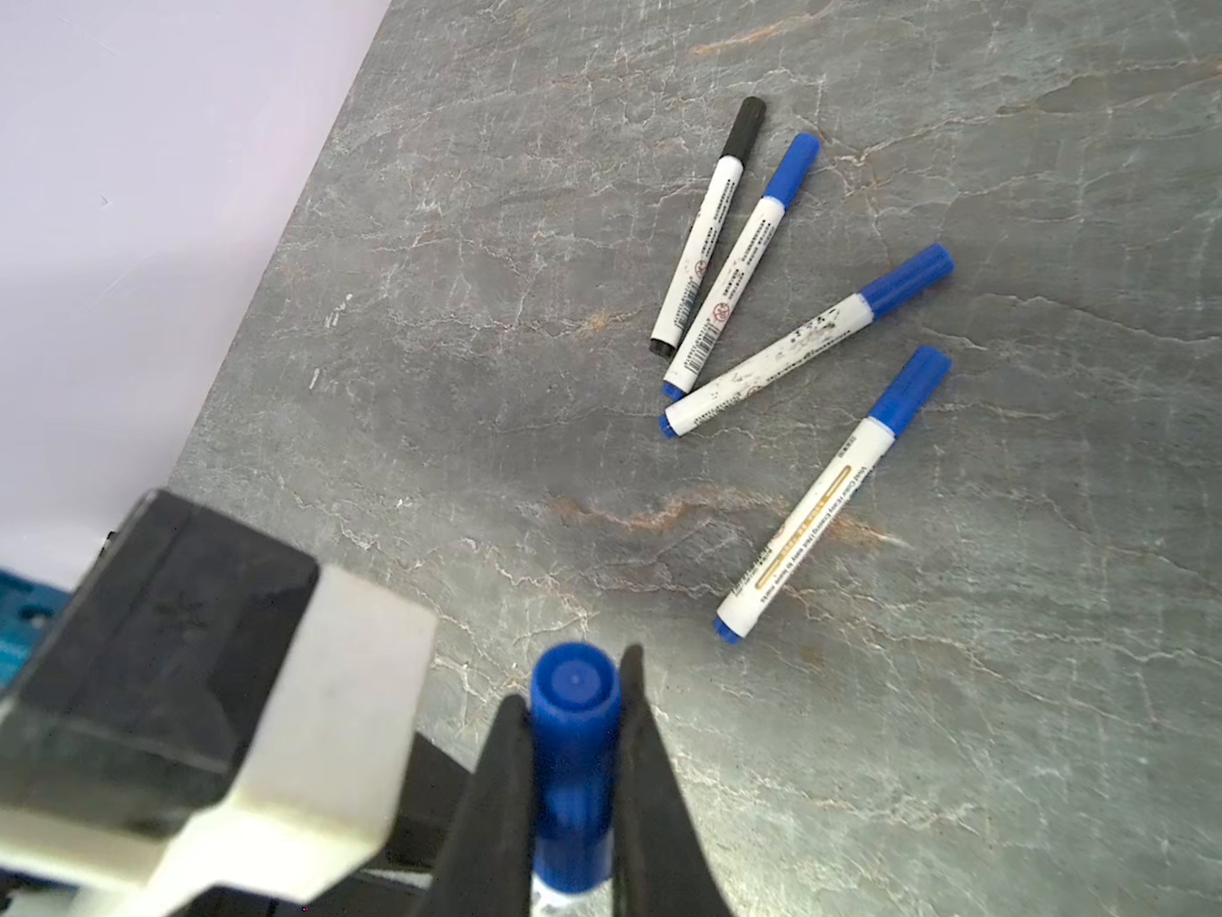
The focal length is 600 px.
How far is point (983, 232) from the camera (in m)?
0.25
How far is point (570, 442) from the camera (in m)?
0.33
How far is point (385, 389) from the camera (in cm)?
43.9
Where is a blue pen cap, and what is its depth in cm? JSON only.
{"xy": [572, 693], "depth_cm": 8.2}
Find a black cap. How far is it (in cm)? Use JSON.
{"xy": [750, 116], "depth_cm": 31.7}
